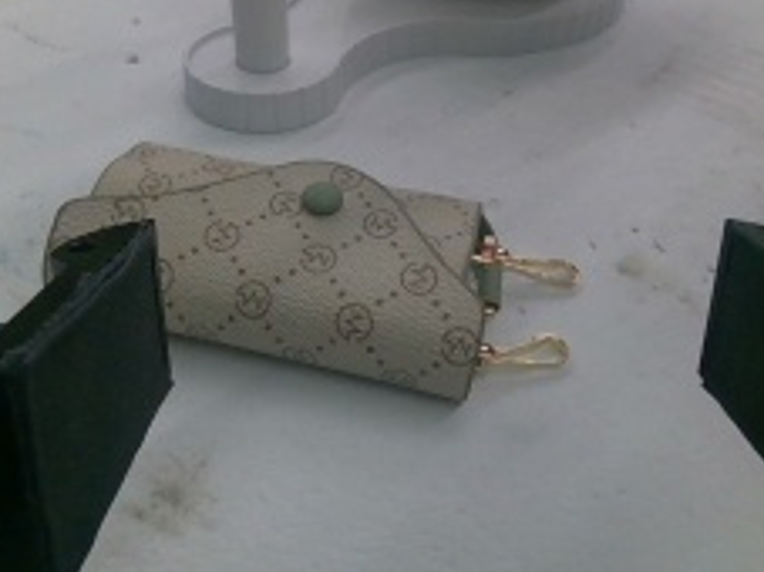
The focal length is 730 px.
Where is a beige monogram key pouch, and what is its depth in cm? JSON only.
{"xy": [328, 267], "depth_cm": 17.4}
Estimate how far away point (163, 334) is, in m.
0.100
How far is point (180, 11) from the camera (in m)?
0.332
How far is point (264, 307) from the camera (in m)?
0.172
